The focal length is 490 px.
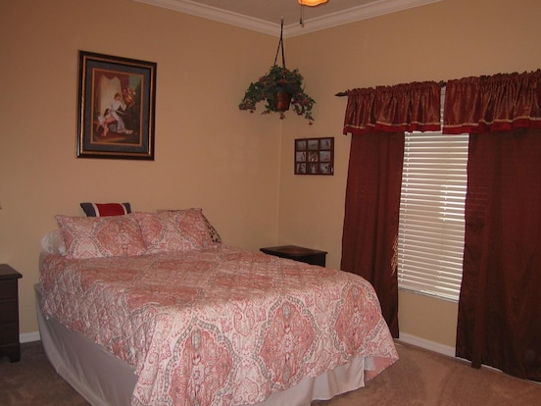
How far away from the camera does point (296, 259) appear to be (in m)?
4.37

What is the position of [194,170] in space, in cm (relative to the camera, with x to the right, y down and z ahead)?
(-69, -30, 448)

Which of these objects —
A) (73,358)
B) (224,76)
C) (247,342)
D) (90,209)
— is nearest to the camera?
(247,342)

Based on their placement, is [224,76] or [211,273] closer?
[211,273]

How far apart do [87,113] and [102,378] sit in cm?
211

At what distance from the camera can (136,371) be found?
2086 mm

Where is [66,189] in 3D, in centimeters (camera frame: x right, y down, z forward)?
(-158, -10, 379)

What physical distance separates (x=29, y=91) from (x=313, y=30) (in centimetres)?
256

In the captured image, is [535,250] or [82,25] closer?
[535,250]

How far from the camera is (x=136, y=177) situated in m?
4.14

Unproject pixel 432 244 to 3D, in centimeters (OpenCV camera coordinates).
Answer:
(127, 33, 384)

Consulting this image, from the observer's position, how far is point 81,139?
382 centimetres

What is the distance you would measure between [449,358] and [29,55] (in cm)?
380

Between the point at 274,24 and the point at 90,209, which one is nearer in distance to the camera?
the point at 90,209

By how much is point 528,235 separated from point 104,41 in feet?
11.2

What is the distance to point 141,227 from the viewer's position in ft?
12.1

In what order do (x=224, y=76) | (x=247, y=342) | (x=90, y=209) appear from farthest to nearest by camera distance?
(x=224, y=76)
(x=90, y=209)
(x=247, y=342)

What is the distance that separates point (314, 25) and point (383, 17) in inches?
29.7

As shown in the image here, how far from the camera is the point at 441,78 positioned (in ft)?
12.3

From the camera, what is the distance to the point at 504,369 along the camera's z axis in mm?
3354

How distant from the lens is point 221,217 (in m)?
4.69

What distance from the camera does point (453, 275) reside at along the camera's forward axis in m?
3.72

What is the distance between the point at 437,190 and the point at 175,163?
2214 mm
